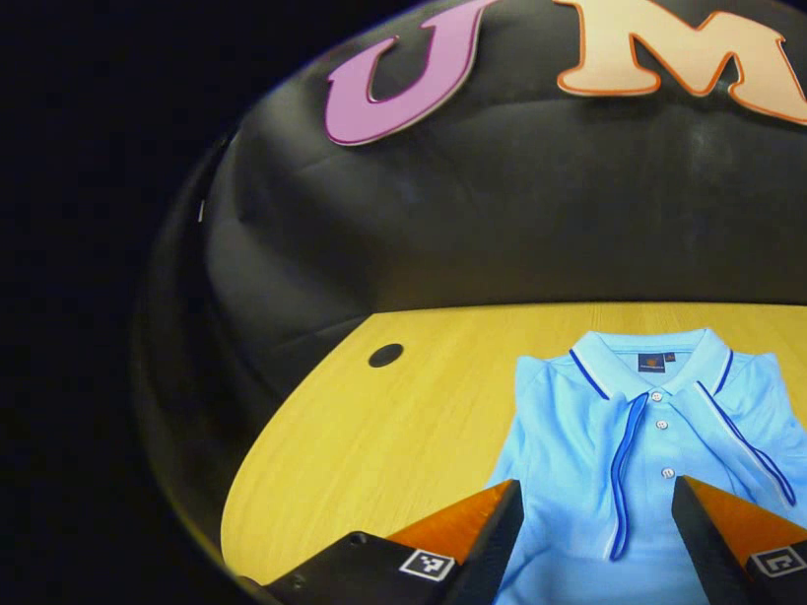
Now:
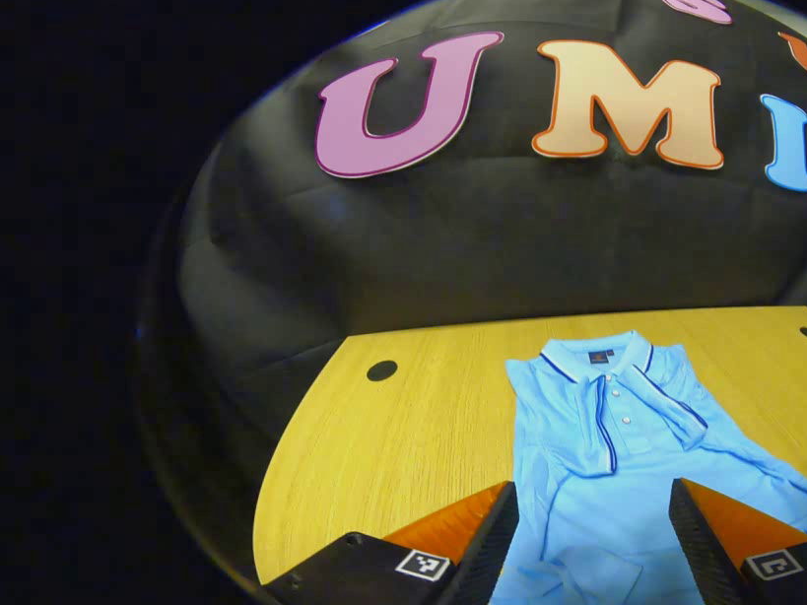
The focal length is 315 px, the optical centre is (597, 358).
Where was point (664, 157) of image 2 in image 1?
[741, 102]
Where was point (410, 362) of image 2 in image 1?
[417, 347]
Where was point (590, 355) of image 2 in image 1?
[640, 358]
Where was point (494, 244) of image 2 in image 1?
[524, 208]
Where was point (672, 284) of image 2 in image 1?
[765, 269]
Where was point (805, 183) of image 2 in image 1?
out of view
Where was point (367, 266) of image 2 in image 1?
[383, 239]
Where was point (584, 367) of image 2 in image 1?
[626, 376]
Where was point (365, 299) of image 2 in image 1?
[385, 276]
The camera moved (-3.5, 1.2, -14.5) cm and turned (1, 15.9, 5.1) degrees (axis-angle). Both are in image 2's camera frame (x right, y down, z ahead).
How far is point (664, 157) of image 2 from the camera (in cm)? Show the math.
Same point in image 1: (741, 102)
Lens distortion: too large to triangulate
Depth ≈ 39.7 cm
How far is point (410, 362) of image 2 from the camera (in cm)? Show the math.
Same point in image 1: (417, 347)
Lens distortion: too large to triangulate
Depth ≈ 43.8 cm
